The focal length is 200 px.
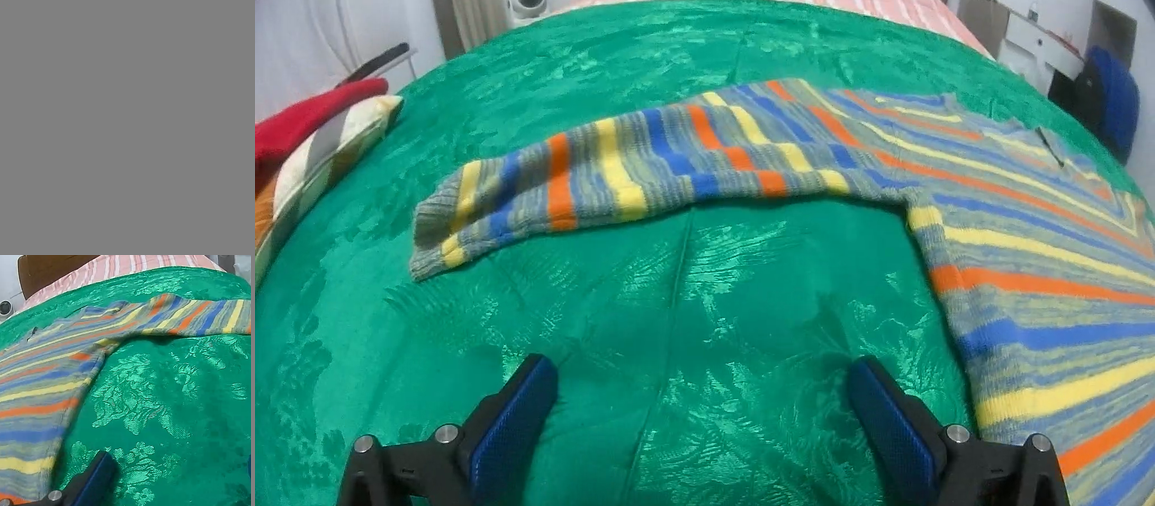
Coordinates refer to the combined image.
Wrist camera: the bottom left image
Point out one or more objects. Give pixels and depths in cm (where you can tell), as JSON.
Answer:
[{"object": "sweater", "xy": [4, 410]}, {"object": "green bedspread", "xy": [241, 404], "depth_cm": 11.6}]

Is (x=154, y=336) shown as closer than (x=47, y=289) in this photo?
Yes

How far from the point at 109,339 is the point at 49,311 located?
57.5cm

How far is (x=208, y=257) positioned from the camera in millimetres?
1547

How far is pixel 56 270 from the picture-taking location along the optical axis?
5.591ft

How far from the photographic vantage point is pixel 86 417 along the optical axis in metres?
0.150

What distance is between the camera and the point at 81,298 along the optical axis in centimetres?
68.1

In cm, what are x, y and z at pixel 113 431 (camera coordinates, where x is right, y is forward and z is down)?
(-0.9, 13.2, 3.4)

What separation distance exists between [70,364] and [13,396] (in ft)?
0.265

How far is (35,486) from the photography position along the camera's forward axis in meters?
0.106

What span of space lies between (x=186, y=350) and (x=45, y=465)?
0.521 feet

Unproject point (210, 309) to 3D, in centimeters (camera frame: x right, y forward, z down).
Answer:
(11.2, 25.0, -10.2)

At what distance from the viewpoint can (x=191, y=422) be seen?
0.388 ft

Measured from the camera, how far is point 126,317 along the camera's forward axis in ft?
1.054

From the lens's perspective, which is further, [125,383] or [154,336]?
[154,336]

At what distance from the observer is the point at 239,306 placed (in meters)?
0.239

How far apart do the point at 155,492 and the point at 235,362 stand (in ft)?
0.403
